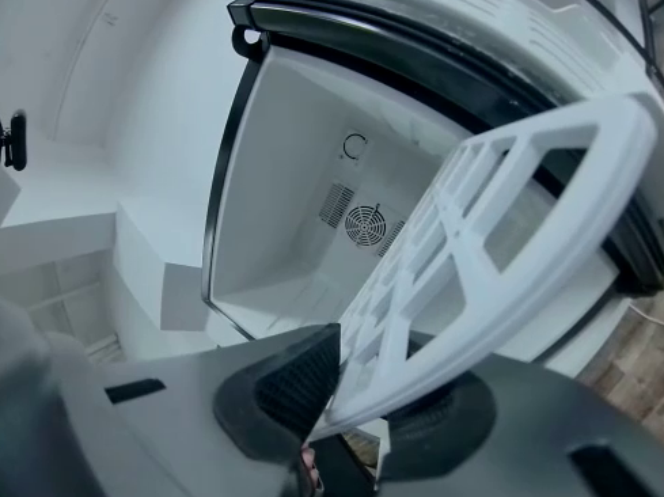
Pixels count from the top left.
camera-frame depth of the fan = 15.4 in
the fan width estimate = 3.1 in
